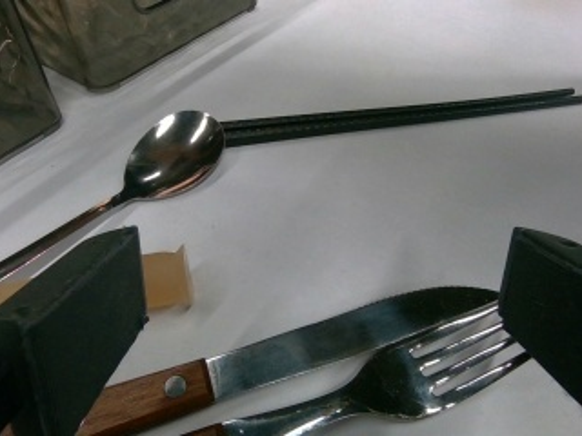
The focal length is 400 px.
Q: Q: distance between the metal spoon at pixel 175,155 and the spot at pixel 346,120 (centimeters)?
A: 9.1 centimeters
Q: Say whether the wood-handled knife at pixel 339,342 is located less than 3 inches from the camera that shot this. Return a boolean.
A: false
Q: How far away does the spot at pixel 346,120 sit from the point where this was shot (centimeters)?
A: 20.8 centimeters
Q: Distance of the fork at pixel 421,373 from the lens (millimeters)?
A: 125 millimeters
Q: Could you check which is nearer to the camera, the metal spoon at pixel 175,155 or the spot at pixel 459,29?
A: the metal spoon at pixel 175,155
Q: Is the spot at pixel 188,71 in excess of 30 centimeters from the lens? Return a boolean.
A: false
